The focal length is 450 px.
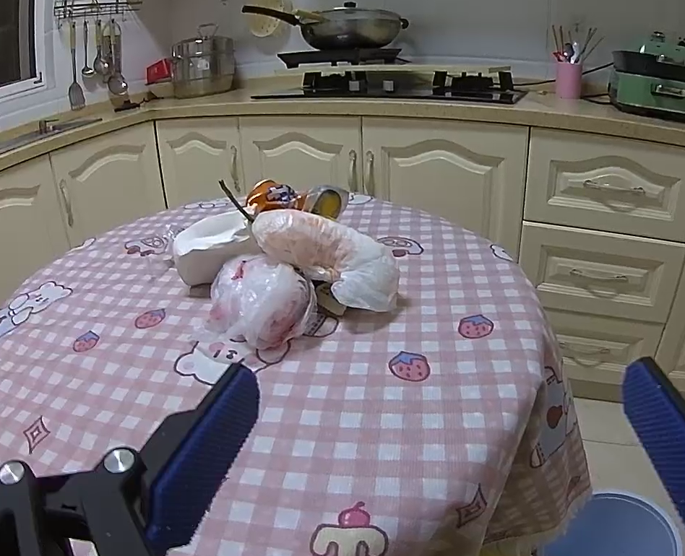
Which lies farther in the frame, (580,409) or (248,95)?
(248,95)

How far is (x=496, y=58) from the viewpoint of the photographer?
127.7cm

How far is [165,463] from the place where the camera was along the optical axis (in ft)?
0.262

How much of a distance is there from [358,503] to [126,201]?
1.415m

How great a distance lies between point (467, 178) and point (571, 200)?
24.5 cm

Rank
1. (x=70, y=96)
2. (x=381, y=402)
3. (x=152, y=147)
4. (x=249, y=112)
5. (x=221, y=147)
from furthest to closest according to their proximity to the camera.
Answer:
(x=70, y=96) → (x=152, y=147) → (x=221, y=147) → (x=249, y=112) → (x=381, y=402)

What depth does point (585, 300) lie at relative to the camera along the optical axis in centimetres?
96.3

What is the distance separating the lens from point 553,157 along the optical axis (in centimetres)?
85.3

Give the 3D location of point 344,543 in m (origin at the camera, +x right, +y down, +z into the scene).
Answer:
(-0.006, 0.125, 0.184)

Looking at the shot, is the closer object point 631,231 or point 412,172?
point 631,231

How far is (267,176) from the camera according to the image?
1246 mm

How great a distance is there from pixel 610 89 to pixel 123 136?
4.957 feet

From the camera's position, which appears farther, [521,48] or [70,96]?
[70,96]

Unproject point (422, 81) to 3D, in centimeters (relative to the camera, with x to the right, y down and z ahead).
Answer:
(22.0, -58.2, 121.2)

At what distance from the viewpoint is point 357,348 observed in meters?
0.319

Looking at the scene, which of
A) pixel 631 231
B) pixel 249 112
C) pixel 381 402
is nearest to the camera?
pixel 381 402

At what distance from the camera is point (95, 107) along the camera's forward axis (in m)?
1.632

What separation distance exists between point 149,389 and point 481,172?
85.9 cm

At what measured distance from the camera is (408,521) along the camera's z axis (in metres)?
0.194

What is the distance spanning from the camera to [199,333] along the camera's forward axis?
1.133 feet

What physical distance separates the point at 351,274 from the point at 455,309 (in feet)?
0.293

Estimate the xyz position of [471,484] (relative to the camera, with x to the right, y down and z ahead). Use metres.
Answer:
(0.063, 0.112, 0.213)

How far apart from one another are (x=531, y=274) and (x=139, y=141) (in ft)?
4.217
